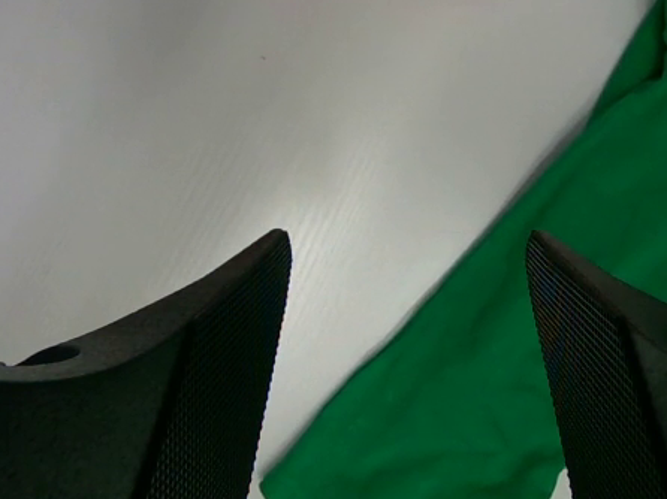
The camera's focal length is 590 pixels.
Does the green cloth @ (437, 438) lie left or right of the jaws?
right

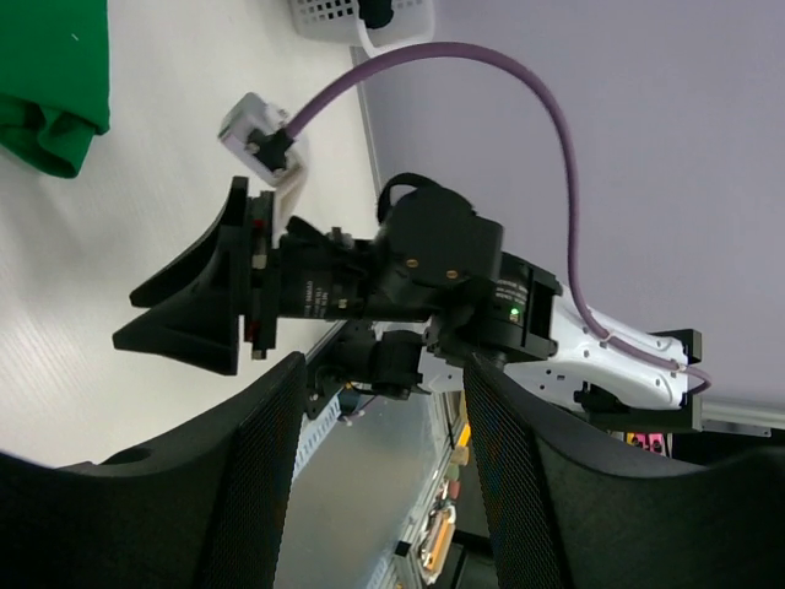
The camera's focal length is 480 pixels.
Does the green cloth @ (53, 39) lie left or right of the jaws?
left

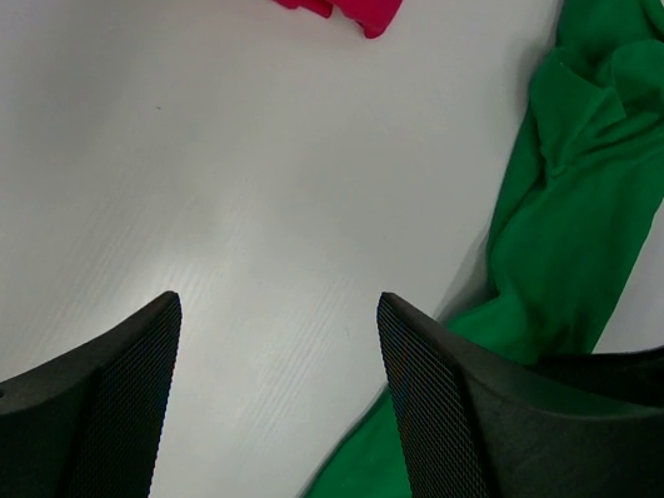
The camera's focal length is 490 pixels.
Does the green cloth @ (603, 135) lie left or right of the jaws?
right

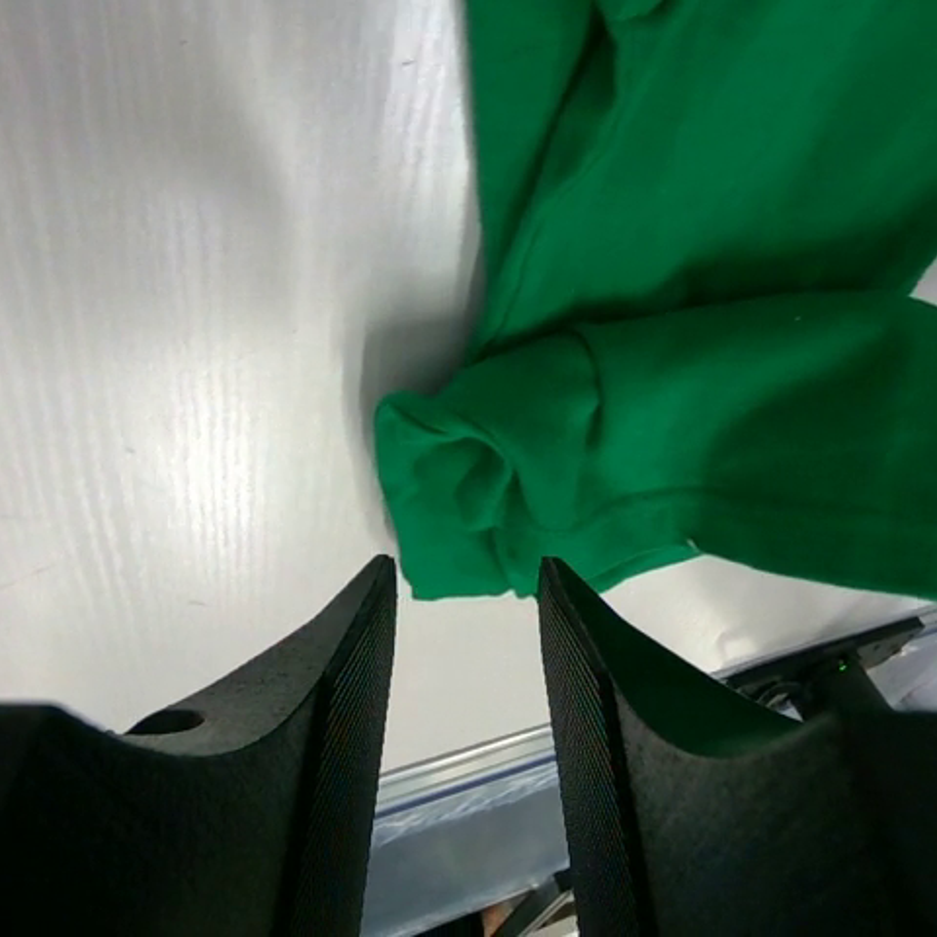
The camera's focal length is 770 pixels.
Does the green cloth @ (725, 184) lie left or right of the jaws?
right

